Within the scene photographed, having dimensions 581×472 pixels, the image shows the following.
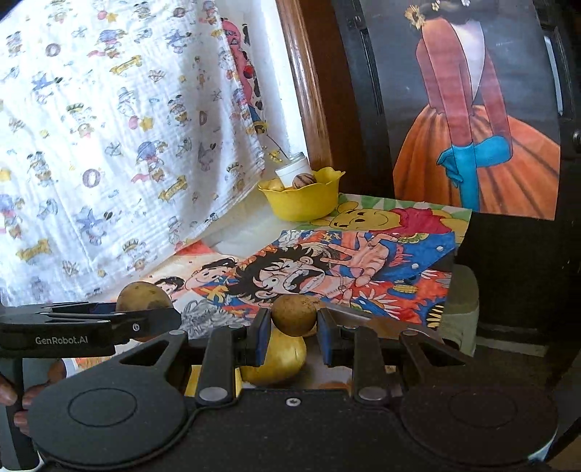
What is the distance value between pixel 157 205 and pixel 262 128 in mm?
365

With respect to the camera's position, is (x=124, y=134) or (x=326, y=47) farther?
(x=326, y=47)

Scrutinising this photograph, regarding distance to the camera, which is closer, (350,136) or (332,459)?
(332,459)

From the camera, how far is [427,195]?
81.9 cm

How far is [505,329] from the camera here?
0.81 m

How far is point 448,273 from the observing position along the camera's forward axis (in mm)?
338

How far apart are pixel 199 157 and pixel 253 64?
13.64 inches

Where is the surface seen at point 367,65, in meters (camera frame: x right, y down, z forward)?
(0.244, -0.608, 0.717)

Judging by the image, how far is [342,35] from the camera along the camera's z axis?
701mm

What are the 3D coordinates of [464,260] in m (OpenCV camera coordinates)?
(0.607, 0.036, 0.826)

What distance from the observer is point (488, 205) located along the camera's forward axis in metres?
0.70

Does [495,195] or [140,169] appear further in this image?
[495,195]

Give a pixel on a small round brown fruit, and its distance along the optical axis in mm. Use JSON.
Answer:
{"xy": [293, 314], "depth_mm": 135}

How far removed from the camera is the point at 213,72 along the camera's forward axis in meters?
0.53

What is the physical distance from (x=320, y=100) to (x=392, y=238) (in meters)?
0.46

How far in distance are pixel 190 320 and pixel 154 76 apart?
47.2cm

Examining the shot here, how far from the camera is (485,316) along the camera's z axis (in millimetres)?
851

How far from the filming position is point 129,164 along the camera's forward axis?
41.6cm
